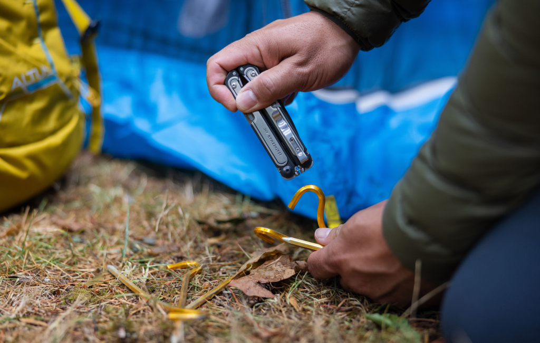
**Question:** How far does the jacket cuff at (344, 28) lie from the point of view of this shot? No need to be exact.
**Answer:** 0.40m.

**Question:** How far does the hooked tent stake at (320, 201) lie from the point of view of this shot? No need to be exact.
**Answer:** 0.41m.

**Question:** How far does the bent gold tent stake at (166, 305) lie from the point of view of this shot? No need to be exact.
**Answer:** 0.33m.

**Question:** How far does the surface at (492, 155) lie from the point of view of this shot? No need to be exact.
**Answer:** 0.27m.

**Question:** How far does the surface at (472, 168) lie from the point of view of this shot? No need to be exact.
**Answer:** 0.28m.

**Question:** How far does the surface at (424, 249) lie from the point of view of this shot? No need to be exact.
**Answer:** 0.30m.

